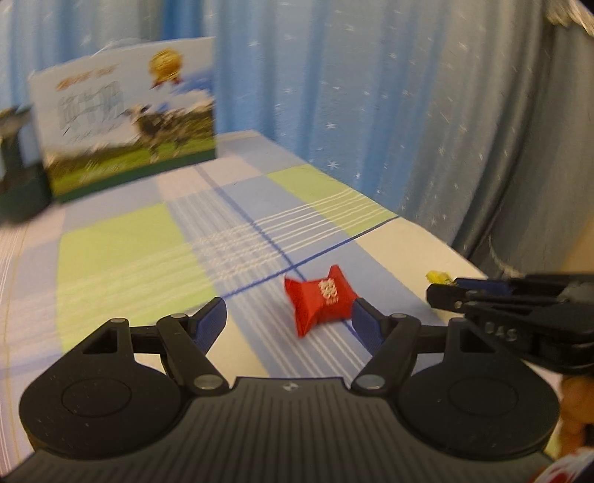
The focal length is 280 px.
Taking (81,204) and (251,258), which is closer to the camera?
(251,258)

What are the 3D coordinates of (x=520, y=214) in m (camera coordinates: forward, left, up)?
(0.811, -0.907, 0.083)

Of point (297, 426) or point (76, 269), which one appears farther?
point (76, 269)

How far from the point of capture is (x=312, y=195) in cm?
35.5

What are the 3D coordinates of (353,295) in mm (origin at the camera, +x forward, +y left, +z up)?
(214, -50, -48)

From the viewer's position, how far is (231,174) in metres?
0.39

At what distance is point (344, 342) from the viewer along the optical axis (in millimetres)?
194

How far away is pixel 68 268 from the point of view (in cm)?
21.9

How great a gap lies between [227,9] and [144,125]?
0.33 meters

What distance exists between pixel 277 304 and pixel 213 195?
0.18m

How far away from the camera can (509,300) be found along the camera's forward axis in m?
0.11

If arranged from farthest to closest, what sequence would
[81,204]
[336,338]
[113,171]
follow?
[113,171] → [81,204] → [336,338]

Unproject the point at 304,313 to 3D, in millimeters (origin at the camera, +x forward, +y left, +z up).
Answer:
(191, -10, -55)

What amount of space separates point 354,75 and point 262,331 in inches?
25.31

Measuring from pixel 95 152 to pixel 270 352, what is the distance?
13.82 inches

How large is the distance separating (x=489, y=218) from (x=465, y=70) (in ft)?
2.20

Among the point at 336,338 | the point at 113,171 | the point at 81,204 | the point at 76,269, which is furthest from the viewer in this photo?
the point at 113,171

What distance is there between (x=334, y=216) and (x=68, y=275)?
11.95 inches

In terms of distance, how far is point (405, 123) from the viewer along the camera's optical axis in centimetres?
78.6

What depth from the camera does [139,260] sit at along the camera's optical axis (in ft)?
0.80

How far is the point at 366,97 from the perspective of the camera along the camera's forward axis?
0.64 meters

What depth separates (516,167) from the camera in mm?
853

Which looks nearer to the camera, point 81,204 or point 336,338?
point 336,338
